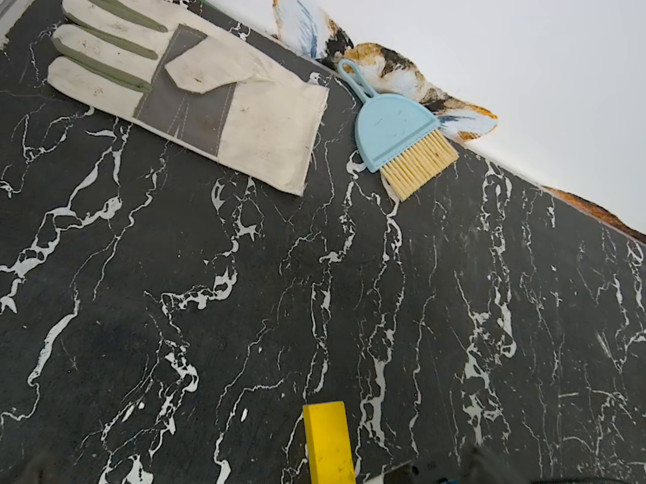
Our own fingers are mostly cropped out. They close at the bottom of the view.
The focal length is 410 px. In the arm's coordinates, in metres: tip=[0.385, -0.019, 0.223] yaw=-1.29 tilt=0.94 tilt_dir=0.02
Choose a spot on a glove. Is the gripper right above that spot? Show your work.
Glove: pixel (195, 76)
Where the gripper would land: (156, 446)
Offset right in the image ≈ 0.004 m
Offset up in the image ≈ 0.294 m
Image right, in the arm's axes = (cos(yaw), sin(yaw)) = (cos(-1.29), sin(-1.29)) = (0.277, -0.961)
Image up, in the arm's axes = (-sin(yaw), cos(yaw)) = (0.961, 0.277)
Move = offset right · image right + offset up · image up = 0.004 · (0.277, -0.961) + 0.294 · (0.961, 0.277) = (0.284, 0.078) m
New position = tip + move = (0.385, -0.019) + (0.284, 0.078) = (0.669, 0.059) m
Distance to move = √(0.284² + 0.078²) = 0.295 m
Lined up (within 0.02 m)? 0.295 ≥ 0.02, so no
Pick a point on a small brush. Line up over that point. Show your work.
Small brush: pixel (399, 132)
Where the gripper would land: (156, 446)
Offset right in the image ≈ 0.225 m
Offset up in the image ≈ 0.286 m
Image right, in the arm's axes = (cos(yaw), sin(yaw)) = (cos(-1.29), sin(-1.29)) = (0.277, -0.961)
Image up, in the arm's axes = (-sin(yaw), cos(yaw)) = (0.961, 0.277)
Move = offset right · image right + offset up · image up = 0.225 · (0.277, -0.961) + 0.286 · (0.961, 0.277) = (0.337, -0.137) m
New position = tip + move = (0.385, -0.019) + (0.337, -0.137) = (0.722, -0.156) m
Distance to move = √(0.337² + (-0.137)²) = 0.364 m
Already lined up (within 0.02 m)? 0.364 ≥ 0.02, so no
